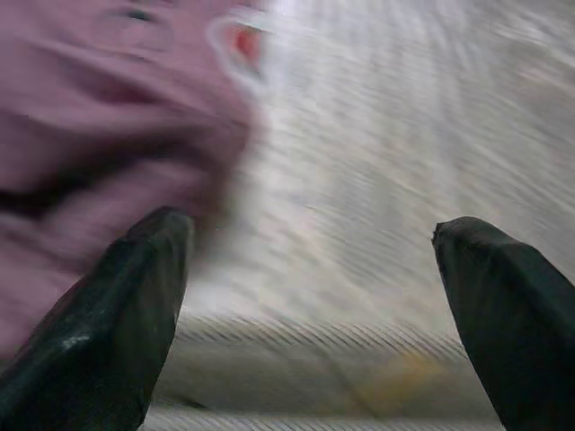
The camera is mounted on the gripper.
**how far away is pixel (221, 409) from pixel (340, 313)
In centimetres, please. Just the number.**
9.1

**Tell me: pixel (440, 172) or pixel (247, 246), which is nearer the camera?**
pixel (247, 246)

**Does the gap between the lens and pixel (221, 409) exceed 10 cm?**
yes

**Please report the distance between the lens and pixel (340, 313). In centimetres, please. Just the number.**
21.0

**For this photo, is pixel (347, 55) or pixel (363, 136) closer to the camera?**
pixel (363, 136)

